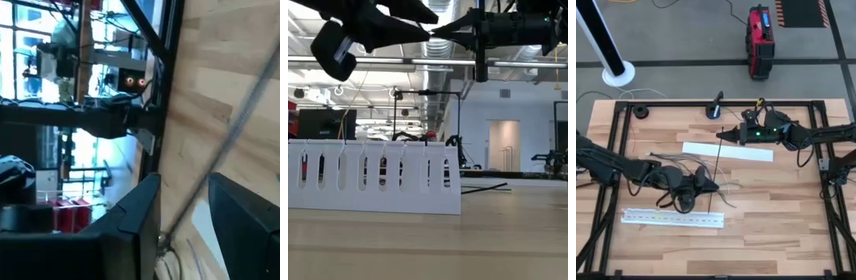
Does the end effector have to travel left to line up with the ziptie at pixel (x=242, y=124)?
No
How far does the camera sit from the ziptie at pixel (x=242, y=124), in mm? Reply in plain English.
The depth is 351 mm.
